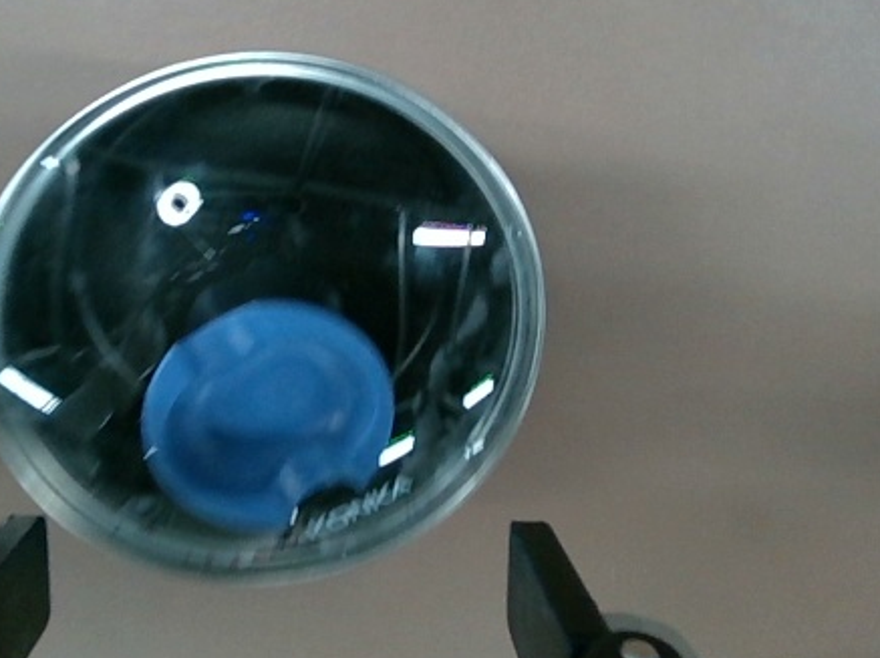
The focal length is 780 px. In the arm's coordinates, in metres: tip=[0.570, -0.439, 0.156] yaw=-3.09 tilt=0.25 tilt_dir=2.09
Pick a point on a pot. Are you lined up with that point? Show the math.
Pot: pixel (264, 310)
Where the gripper would land: (271, 415)
Offset right in the image ~ 0.000 m
Offset up in the image ~ 0.027 m
Image right, in the arm's axes = (cos(yaw), sin(yaw)) = (cos(-3.09), sin(-3.09)) = (-0.999, -0.052)
Image up, in the arm's axes = (-sin(yaw), cos(yaw)) = (0.052, -0.999)
Move = offset right * image right + offset up * image up = 0.000 * (-0.999, -0.052) + 0.027 * (0.052, -0.999) = (0.001, -0.027) m
Goal = tip + move = (0.570, -0.439) + (0.001, -0.027) = (0.571, -0.466) m
Distance to move = sqrt(0.001**2 + (-0.027)**2) = 0.027 m
Lined up (within 0.02 m)? 0.027 >= 0.02, so no
